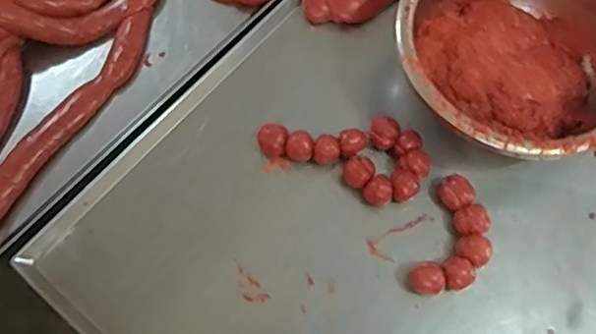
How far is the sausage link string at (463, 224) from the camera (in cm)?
64.9
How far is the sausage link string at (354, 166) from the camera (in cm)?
68.5
